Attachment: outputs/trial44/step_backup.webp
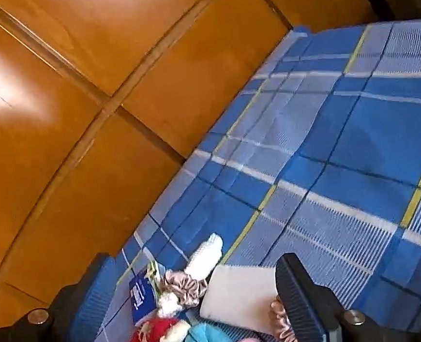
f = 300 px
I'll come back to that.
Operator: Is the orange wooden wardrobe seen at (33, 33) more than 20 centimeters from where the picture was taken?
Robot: Yes
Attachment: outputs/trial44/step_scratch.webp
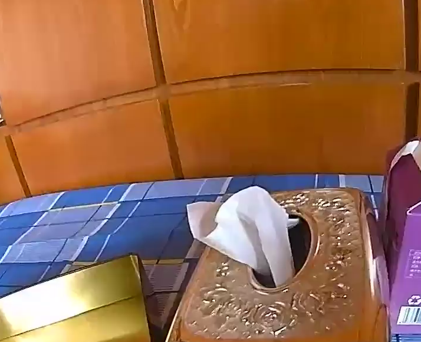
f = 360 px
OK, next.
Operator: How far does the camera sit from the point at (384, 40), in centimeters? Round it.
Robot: 46 centimeters
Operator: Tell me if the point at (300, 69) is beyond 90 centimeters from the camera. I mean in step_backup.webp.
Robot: No
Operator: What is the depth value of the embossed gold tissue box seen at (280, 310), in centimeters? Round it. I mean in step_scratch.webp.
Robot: 16 centimeters
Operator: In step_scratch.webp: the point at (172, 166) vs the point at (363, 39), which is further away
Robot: The point at (172, 166)
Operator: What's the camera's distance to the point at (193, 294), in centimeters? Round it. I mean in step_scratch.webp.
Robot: 20 centimeters
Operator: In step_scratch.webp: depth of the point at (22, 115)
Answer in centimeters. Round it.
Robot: 68 centimeters
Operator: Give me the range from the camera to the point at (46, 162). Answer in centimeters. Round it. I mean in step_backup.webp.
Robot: 43 centimeters
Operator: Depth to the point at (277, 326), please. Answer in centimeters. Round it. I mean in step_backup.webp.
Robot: 20 centimeters
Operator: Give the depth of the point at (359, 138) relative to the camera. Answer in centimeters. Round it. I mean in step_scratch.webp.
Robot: 52 centimeters
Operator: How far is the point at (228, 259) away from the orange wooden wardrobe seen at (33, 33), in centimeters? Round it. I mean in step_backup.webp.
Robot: 44 centimeters
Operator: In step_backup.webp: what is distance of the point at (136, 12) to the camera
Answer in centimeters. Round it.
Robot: 45 centimeters
